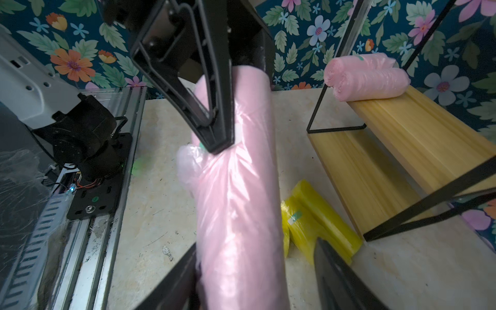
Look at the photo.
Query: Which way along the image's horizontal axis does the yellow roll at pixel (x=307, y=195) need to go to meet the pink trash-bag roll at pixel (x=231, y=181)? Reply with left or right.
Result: left
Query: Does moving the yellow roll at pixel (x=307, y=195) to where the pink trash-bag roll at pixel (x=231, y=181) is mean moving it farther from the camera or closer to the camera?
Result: closer
